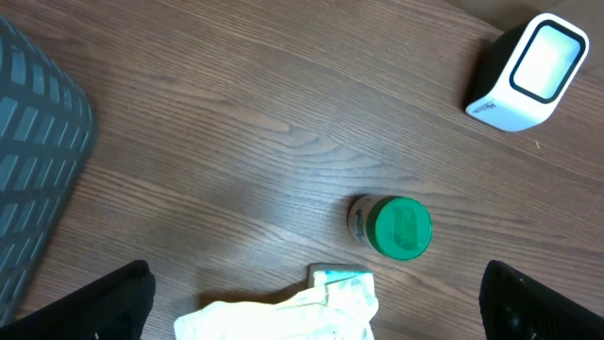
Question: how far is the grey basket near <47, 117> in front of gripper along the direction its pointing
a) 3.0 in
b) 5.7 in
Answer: b

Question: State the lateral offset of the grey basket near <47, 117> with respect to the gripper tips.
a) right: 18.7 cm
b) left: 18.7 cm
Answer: b

